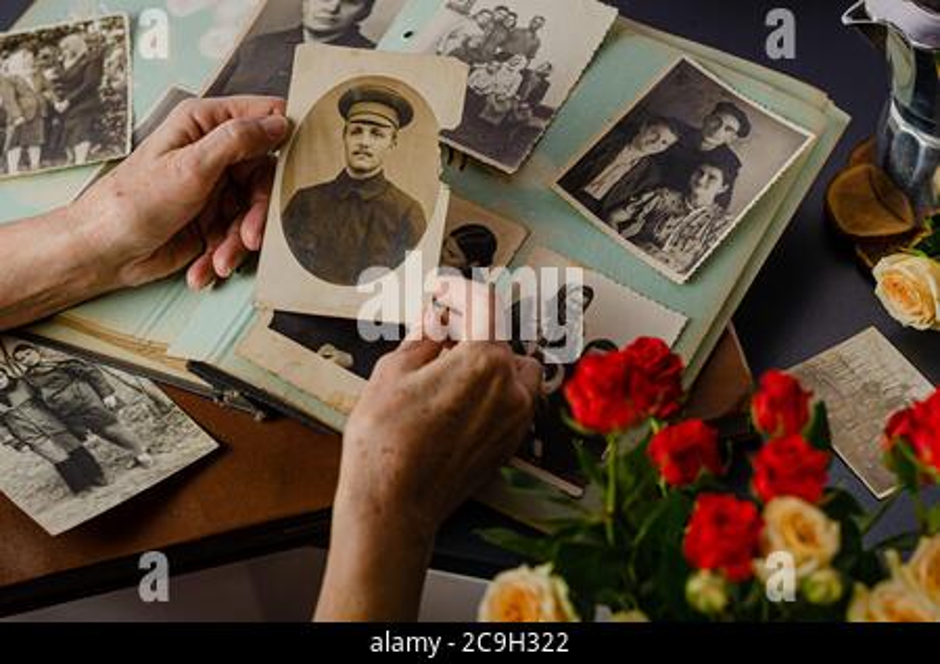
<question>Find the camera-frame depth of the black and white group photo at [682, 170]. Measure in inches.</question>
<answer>40.5</answer>
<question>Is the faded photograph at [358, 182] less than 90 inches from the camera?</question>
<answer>yes</answer>
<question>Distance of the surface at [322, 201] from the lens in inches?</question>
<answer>39.0</answer>
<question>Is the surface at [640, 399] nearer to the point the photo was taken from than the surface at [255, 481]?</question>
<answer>yes</answer>
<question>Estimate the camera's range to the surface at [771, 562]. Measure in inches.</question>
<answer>30.5</answer>
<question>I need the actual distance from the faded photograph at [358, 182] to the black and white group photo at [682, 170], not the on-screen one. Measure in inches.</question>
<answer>6.4</answer>
